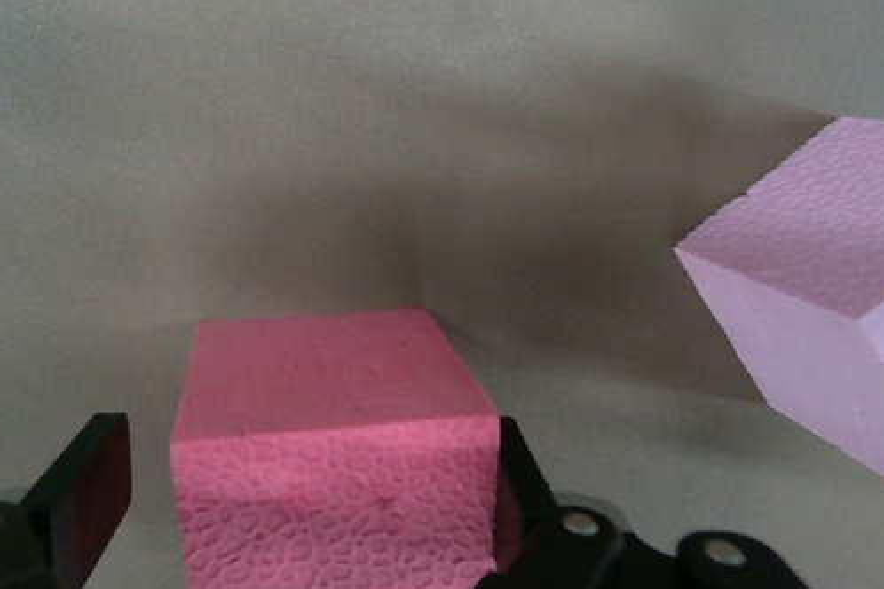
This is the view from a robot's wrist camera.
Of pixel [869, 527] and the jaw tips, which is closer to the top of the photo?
the jaw tips
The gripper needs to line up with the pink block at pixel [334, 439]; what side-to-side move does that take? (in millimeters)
8 mm to the right
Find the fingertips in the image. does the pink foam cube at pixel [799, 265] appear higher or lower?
higher
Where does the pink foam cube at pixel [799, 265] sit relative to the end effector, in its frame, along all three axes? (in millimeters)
114 mm to the right / 49 mm up / 4 mm back
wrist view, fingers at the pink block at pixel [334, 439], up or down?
up
